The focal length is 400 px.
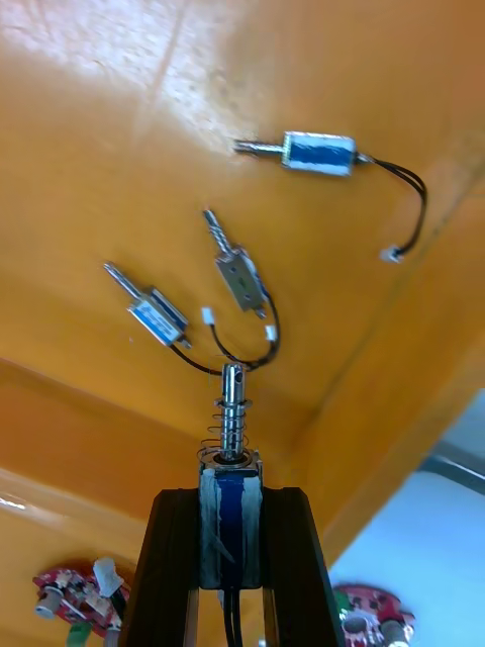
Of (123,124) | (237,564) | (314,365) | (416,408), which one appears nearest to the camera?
(237,564)

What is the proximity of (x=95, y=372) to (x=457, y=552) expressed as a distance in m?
0.280

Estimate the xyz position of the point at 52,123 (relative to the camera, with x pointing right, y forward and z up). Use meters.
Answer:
(-0.085, 0.185, 0.090)

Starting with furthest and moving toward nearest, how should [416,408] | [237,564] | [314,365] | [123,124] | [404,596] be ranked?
[404,596] → [314,365] → [123,124] → [416,408] → [237,564]

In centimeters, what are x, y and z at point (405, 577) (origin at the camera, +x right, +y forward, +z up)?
(12.8, 29.1, -19.6)

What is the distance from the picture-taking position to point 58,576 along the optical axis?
289 millimetres

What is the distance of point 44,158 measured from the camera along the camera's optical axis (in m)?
0.192

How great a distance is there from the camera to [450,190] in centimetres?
18.9

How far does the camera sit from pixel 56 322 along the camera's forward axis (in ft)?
0.741

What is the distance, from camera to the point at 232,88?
0.177m

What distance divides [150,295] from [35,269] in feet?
0.213

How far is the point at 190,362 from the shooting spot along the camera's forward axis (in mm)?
229

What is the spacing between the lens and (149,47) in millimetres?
172

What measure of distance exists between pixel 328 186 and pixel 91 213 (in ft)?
0.390

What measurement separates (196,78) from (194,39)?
0.048 feet

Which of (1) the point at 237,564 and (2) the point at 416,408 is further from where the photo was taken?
(2) the point at 416,408

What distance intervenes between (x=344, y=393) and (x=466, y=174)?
12.7 centimetres

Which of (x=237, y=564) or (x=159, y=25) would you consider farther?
(x=159, y=25)

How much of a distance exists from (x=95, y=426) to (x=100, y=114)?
0.541ft

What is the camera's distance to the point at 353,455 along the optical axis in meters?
0.192

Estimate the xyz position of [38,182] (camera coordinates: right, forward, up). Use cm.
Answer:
(-9.7, 19.6, 6.5)

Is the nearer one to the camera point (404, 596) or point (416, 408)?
point (416, 408)

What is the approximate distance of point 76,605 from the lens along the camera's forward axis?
312mm
